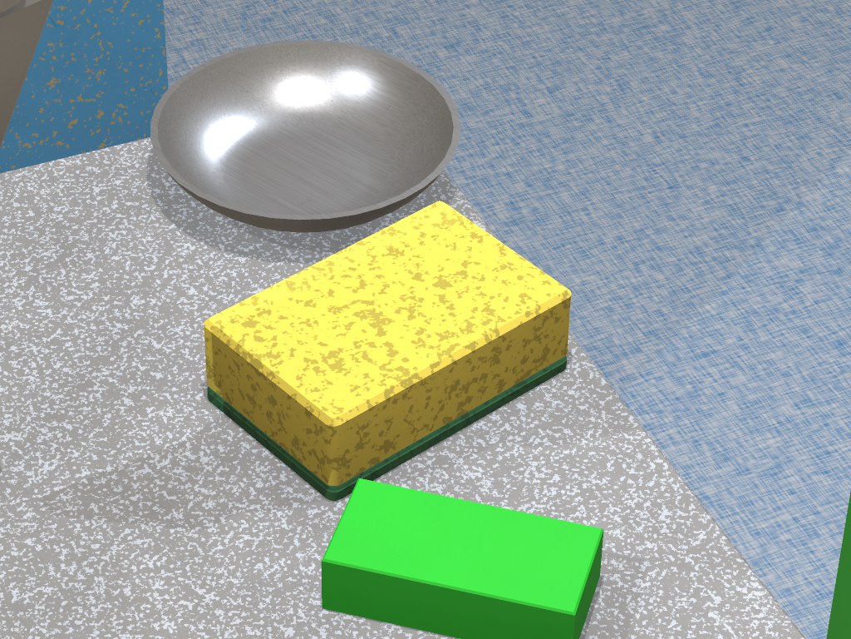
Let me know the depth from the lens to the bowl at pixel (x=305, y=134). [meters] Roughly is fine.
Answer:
The estimated depth of the bowl at pixel (x=305, y=134) from the camera is 1.07 m.
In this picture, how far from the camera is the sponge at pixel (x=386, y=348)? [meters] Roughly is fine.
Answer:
The estimated depth of the sponge at pixel (x=386, y=348) from the camera is 0.91 m.
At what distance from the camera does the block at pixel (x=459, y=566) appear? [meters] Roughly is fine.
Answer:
The depth of the block at pixel (x=459, y=566) is 0.85 m.
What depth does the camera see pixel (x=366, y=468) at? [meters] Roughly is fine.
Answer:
From where the picture was taken, pixel (x=366, y=468) is about 0.90 m away.
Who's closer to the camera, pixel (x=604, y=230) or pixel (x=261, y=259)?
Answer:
Of pixel (x=604, y=230) and pixel (x=261, y=259), the camera is closer to pixel (x=261, y=259).
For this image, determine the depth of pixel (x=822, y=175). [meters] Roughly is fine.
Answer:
As far as I can tell, pixel (x=822, y=175) is 2.52 m from the camera.
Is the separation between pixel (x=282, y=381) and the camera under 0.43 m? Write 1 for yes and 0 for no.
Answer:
0
